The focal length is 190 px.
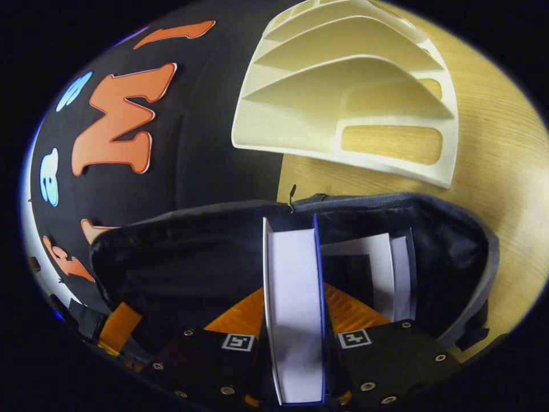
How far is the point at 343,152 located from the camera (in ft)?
0.909

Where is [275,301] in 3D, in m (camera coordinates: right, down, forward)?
(-0.001, 0.067, 0.099)

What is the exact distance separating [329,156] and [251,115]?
0.671ft

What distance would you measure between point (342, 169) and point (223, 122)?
0.344m

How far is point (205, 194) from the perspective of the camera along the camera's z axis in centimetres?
49.7

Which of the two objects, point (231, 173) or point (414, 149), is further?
point (231, 173)

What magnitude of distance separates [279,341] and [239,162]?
49.6 centimetres

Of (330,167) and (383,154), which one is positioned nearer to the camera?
(383,154)

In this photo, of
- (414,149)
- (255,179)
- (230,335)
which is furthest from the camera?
(255,179)

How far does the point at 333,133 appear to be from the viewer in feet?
0.933

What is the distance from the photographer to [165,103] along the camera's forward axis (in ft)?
1.123

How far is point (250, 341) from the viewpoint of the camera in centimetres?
6.1

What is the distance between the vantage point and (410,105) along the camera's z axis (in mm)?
141

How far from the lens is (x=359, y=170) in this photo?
11.03 inches

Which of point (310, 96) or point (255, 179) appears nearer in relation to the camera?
point (310, 96)

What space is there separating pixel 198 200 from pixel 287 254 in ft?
1.463

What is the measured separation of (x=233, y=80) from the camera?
39.3 cm

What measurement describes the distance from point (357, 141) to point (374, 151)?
4.0cm

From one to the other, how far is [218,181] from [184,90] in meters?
0.326

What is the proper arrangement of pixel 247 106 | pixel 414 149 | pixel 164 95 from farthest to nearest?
pixel 164 95
pixel 247 106
pixel 414 149

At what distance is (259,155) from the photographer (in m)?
0.525

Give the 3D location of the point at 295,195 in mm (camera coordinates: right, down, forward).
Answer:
(57, -31, 502)

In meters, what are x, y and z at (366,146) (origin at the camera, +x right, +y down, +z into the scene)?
(0.134, -0.100, 0.231)
